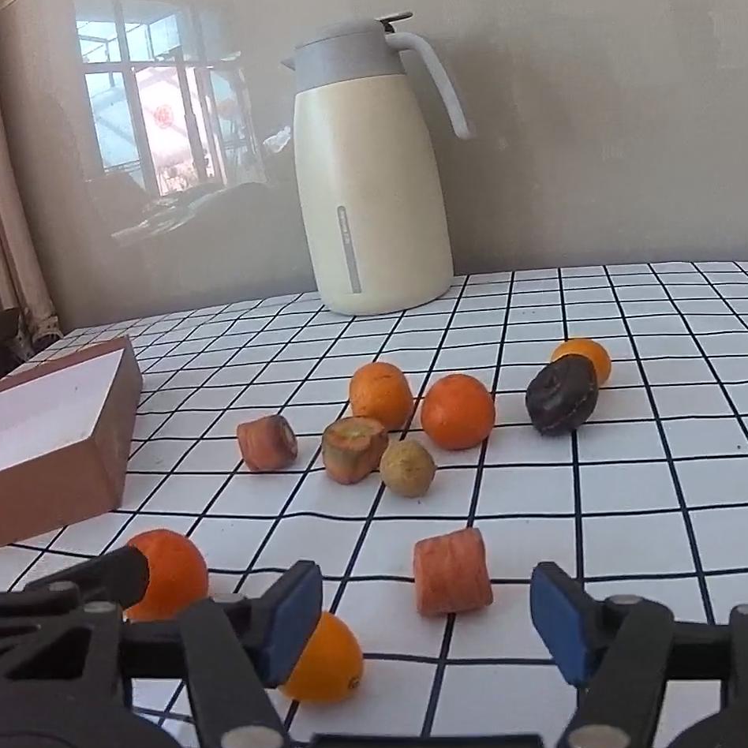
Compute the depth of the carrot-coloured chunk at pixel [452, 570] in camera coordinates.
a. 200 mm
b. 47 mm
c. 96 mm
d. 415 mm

a. 200 mm

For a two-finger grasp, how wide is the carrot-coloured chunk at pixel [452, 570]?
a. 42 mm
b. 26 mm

b. 26 mm

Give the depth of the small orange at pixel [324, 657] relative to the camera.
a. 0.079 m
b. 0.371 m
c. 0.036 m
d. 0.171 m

d. 0.171 m

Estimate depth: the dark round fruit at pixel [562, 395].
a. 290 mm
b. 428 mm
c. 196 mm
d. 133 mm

a. 290 mm

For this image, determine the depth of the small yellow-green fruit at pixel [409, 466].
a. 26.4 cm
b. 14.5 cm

a. 26.4 cm

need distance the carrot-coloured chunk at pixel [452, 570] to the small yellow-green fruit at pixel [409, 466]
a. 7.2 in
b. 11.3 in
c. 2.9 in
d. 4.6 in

c. 2.9 in

